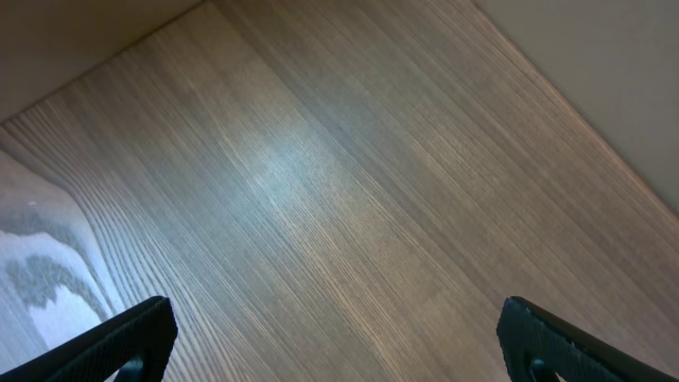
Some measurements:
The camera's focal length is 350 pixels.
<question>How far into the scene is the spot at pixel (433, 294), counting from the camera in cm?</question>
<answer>38.5</answer>
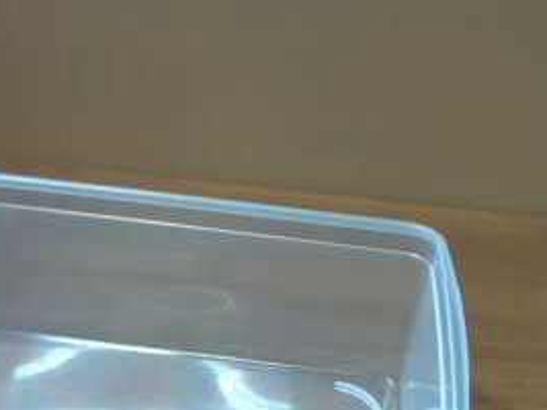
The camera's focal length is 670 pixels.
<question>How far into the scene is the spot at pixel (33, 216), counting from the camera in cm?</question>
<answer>38.3</answer>
